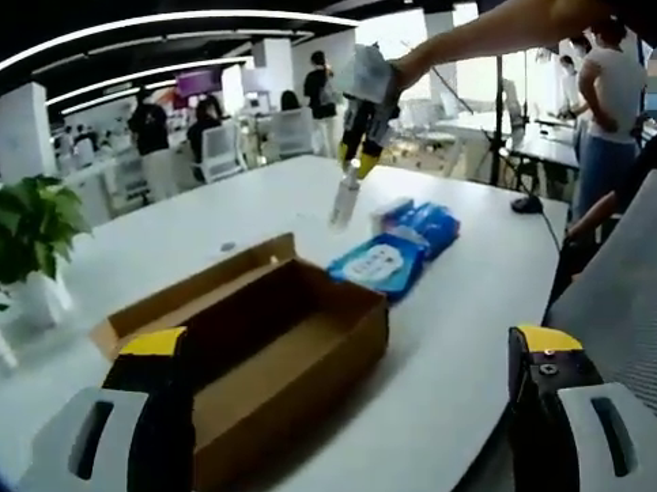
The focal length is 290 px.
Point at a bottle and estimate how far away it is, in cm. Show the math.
Position in the image: (347, 192)
Edge pixels: (337, 229), (355, 165)
Size in pixels = √((355 - 337)² + (229 - 165)²) = 66 px
Physical size ≈ 11.1 cm
Depth = focal length × physical size / size in pixels = 290 × 11.1 / 66 = 48.8 cm
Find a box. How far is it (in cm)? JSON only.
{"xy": [290, 336], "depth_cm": 35.9}
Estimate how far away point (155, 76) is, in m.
5.015
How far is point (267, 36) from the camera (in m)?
5.680
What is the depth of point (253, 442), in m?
0.172
